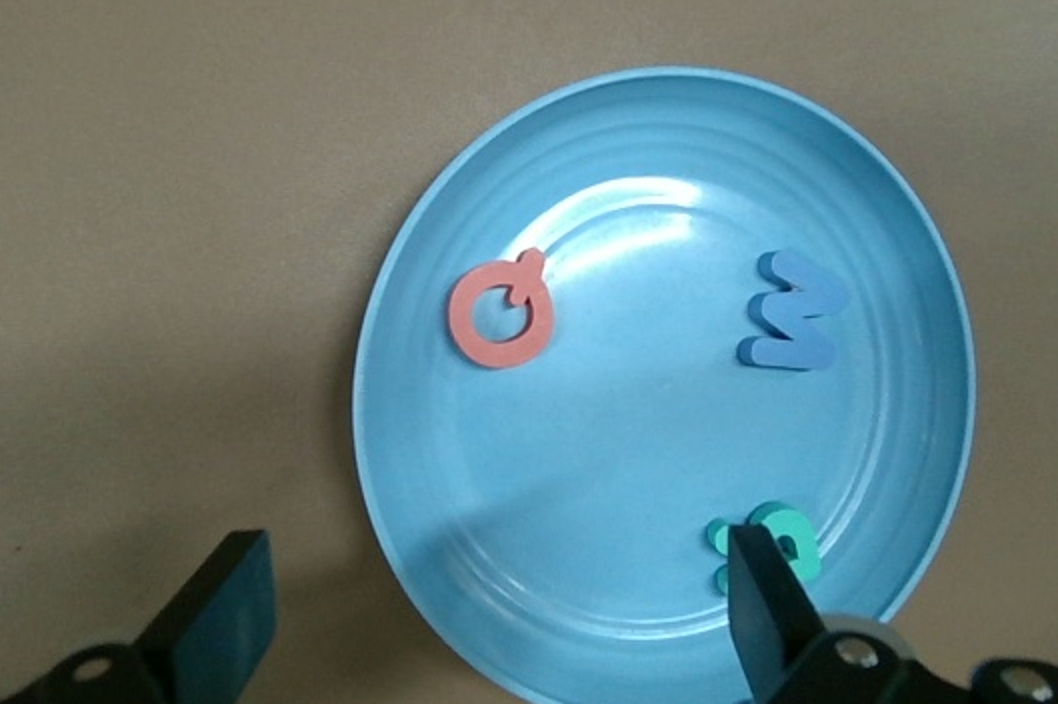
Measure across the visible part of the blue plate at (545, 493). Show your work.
Physical size ≈ 19.4 cm
Edge pixels: (386, 554), (933, 225)
Apparent size = √((933 - 386)² + (554 - 225)²) = 638 px
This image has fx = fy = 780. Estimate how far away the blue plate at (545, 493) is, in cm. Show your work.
Distance = focal length · physical size / apparent size = 780 · 19.4 / 638 = 23.7 cm
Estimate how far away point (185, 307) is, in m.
0.225
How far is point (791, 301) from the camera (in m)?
0.253
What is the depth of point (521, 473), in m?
0.239
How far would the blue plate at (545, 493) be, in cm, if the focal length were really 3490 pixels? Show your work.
Distance = focal length · physical size / apparent size = 3490 · 19.4 / 638 = 106.1 cm
